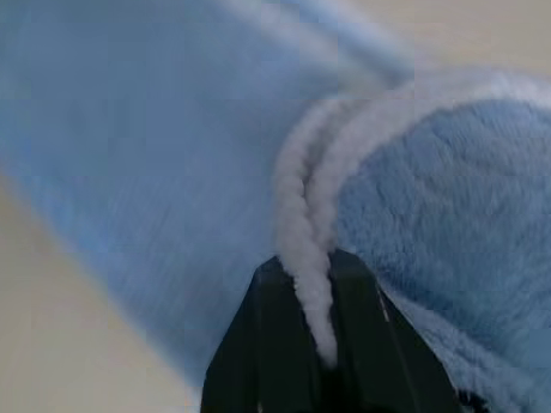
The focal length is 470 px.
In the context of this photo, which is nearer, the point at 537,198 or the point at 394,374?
the point at 394,374

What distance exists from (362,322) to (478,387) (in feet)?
0.120

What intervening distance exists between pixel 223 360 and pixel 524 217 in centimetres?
7.0

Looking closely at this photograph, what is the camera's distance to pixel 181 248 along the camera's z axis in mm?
114

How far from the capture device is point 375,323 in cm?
6.6

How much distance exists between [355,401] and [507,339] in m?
0.049

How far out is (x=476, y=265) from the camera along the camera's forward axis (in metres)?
0.096

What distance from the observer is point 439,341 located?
0.089 m

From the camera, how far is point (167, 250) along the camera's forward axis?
115 millimetres

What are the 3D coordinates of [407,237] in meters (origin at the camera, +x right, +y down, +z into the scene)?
(0.026, 0.006, 0.096)

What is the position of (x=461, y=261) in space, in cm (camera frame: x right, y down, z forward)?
(3.7, 1.1, 9.6)

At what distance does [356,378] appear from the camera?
5.9 cm

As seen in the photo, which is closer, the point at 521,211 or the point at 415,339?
the point at 415,339

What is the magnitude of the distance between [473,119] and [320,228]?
0.045 m

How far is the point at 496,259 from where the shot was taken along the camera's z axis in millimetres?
97

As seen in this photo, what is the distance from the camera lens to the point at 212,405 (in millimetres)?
59

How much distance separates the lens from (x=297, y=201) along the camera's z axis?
0.270 ft

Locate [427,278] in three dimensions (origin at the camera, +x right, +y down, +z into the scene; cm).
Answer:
(3.0, 1.4, 9.4)

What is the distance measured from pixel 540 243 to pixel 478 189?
0.017 m

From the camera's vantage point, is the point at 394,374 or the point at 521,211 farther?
the point at 521,211

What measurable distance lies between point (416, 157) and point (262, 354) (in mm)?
57
